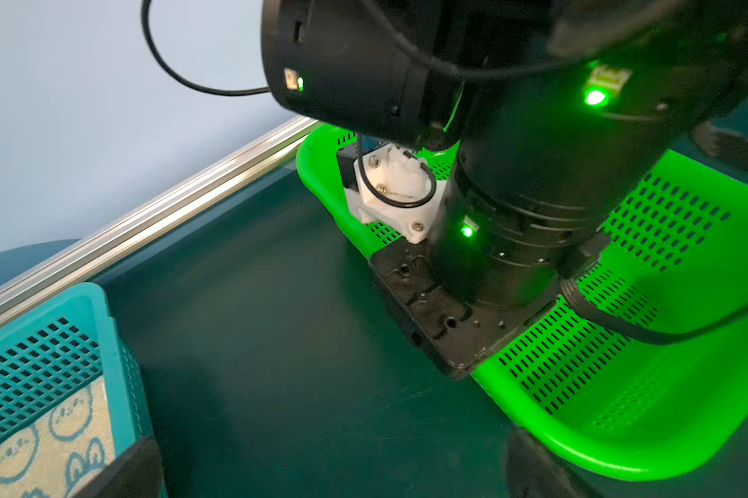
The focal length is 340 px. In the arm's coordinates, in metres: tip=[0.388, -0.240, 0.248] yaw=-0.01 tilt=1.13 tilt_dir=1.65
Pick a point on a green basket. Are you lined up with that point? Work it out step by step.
Green basket: at (632, 407)
Spot straight below the gripper: (383, 481)
Offset right in the picture ≈ 0.190 m
Offset up in the picture ≈ 0.037 m
Picture right, in the arm's axes = (cos(yaw), sin(yaw)) = (cos(-0.01), sin(-0.01)) = (1.000, -0.010)
Picture up, in the arm's axes = (-sin(yaw), cos(yaw)) = (0.010, 1.000)
Move = offset right · picture right + offset up · picture up = 0.190 · (1.000, -0.010) + 0.037 · (0.010, 1.000) = (0.190, 0.035) m
Goal = tip + move = (0.388, -0.240) + (0.190, 0.035) = (0.578, -0.205) m
Length of the move = √(0.190² + 0.035²) = 0.193 m
Lined up (within 0.02 m)? 0.193 ≥ 0.02, so no
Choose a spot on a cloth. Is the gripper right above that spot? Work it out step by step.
Cloth: at (22, 479)
Spot straight below the gripper: (383, 481)
Offset right in the picture ≈ -0.305 m
Offset up in the picture ≈ 0.004 m
Picture right, in the arm's axes = (cos(yaw), sin(yaw)) = (cos(-0.01), sin(-0.01)) = (1.000, -0.010)
Picture up, in the arm's axes = (-sin(yaw), cos(yaw)) = (0.010, 1.000)
Move = offset right · picture right + offset up · picture up = -0.305 · (1.000, -0.010) + 0.004 · (0.010, 1.000) = (-0.305, 0.007) m
Goal = tip + move = (0.388, -0.240) + (-0.305, 0.007) = (0.083, -0.233) m
Length of the move = √((-0.305)² + 0.007²) = 0.305 m
Lined up (within 0.02 m)? 0.305 ≥ 0.02, so no
